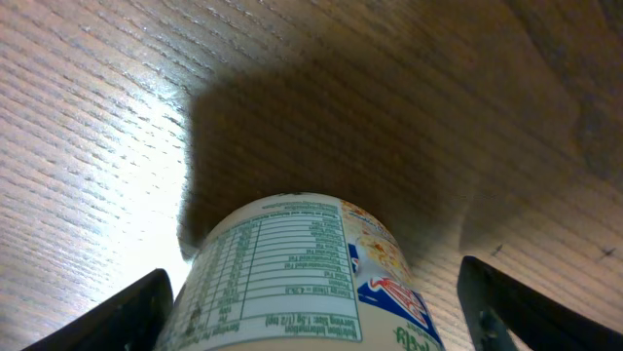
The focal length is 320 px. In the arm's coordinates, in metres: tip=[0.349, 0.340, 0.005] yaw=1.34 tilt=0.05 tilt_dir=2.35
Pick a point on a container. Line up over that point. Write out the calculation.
Container: pixel (299, 283)
Where the gripper would land: (307, 263)
Error right in the image ~ -0.003 m
Error up in the image ~ 0.025 m, ignoring height (the point only appears below the landing spot because of the viewpoint)
Image right, in the arm's axes = (cos(yaw), sin(yaw)) = (cos(1.34), sin(1.34)) = (0.229, 0.973)
Image up, in the arm's axes = (-sin(yaw), cos(yaw)) = (-0.973, 0.229)
Move = error right * image right + error up * image up = -0.003 * (0.229, 0.973) + 0.025 * (-0.973, 0.229) = (-0.025, 0.003) m
Target = tip + move = (0.349, 0.340) + (-0.025, 0.003) = (0.324, 0.343) m
Distance to move = sqrt((-0.025)**2 + 0.003**2) = 0.025 m
Already lined up (within 0.02 m)? 0.025 >= 0.02, so no
